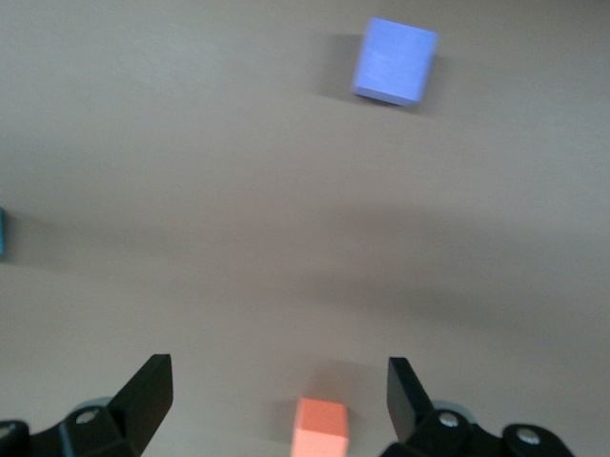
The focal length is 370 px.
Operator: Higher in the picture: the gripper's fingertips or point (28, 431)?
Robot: The gripper's fingertips.
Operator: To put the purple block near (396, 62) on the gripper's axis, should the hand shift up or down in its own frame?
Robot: Up.
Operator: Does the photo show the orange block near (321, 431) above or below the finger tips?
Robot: Below.
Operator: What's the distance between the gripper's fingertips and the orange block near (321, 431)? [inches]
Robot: 13.4 inches.
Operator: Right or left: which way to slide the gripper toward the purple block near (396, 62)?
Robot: Right.
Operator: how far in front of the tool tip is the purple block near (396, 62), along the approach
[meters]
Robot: 0.195 meters.
